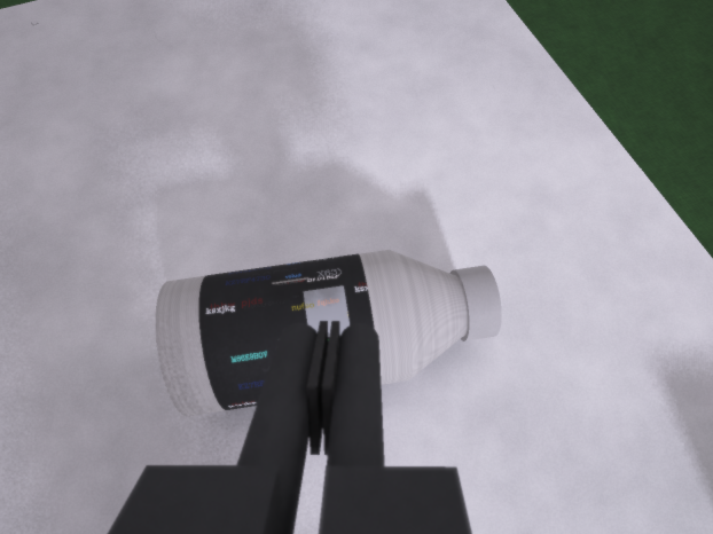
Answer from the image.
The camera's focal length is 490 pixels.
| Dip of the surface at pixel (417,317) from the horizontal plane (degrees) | 39 |
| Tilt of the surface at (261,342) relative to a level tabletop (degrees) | 27 |
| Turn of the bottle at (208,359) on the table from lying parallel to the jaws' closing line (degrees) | 10 |
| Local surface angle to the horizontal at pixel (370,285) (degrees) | 4 |
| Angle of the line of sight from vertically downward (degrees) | 29 |
